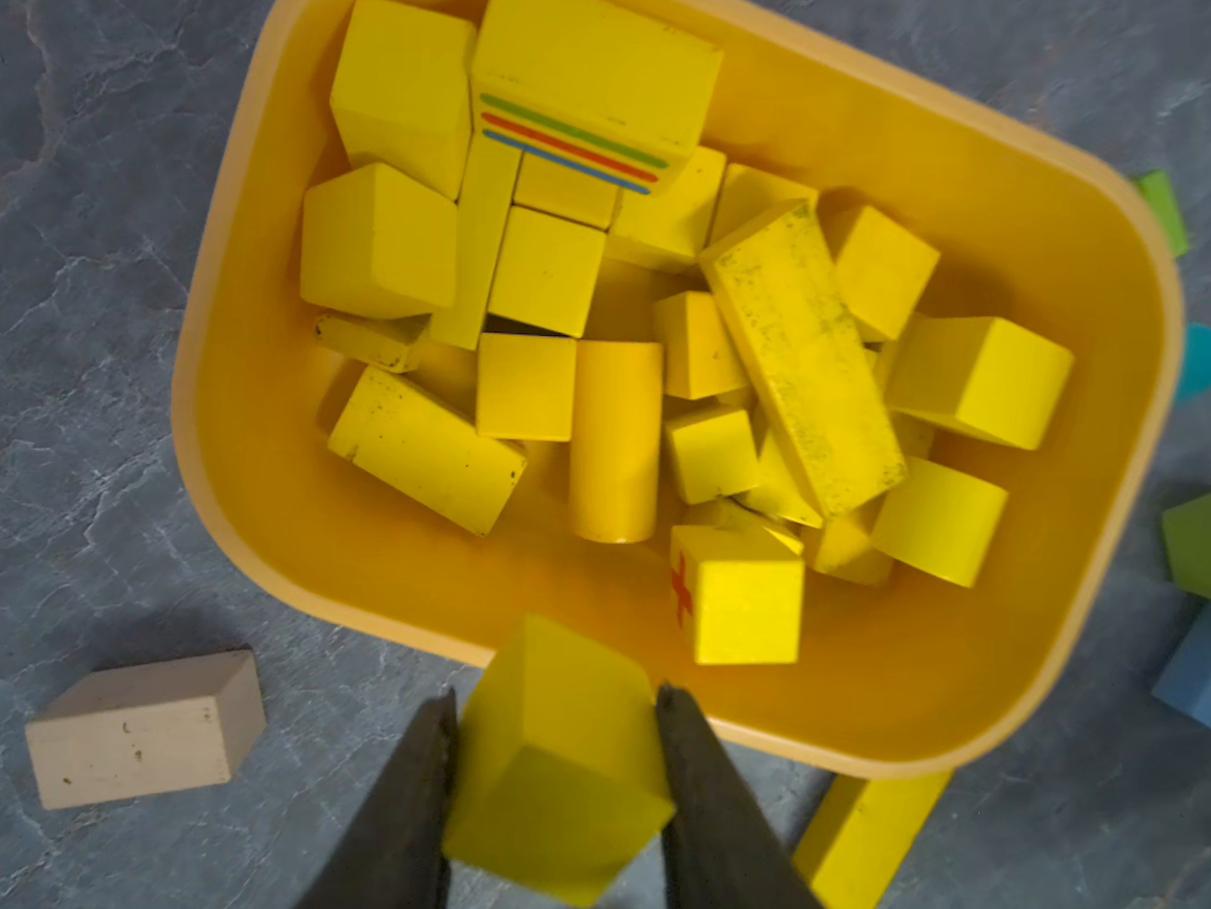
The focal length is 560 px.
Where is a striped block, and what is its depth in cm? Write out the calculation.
Position in the image: (588, 82)
Opposite edges: (477, 42), (701, 130)
Size in the image = sqrt((701 - 477)^2 + (130 - 42)^2) = 241 px
Actual size: about 5.7 cm
Distance = focal length * actual size / size in the image = 560 * 5.7 / 241 = 13.2 cm
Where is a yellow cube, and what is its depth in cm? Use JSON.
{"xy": [559, 790], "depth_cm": 7.3}
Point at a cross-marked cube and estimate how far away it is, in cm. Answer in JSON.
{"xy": [746, 606], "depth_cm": 15.3}
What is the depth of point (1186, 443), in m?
0.22
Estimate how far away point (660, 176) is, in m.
0.15
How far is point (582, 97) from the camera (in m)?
0.14
